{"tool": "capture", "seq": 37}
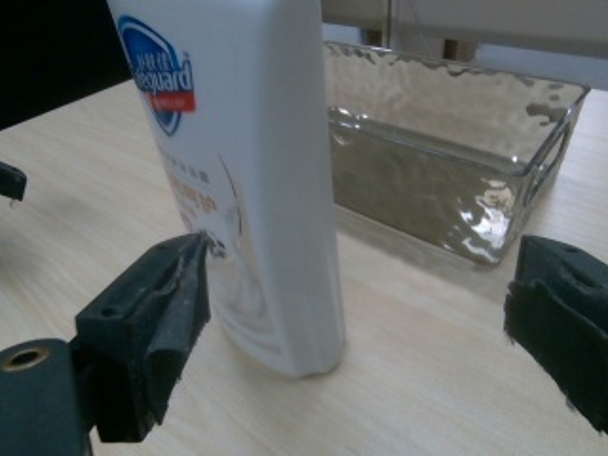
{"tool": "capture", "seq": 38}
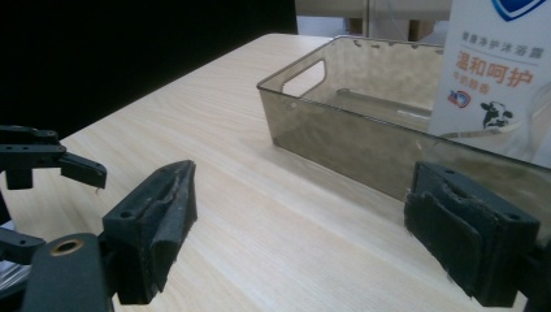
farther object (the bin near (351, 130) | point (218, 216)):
point (218, 216)
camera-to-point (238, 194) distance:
28.7 cm
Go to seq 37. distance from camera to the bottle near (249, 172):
14.1 cm
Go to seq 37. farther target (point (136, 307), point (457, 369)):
point (457, 369)
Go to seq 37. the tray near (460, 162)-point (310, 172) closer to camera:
point (310, 172)
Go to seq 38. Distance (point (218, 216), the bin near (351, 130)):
14.5 cm
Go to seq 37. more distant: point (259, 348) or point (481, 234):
point (481, 234)
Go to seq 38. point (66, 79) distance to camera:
100.3 cm
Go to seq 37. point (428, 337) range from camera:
23.9 cm
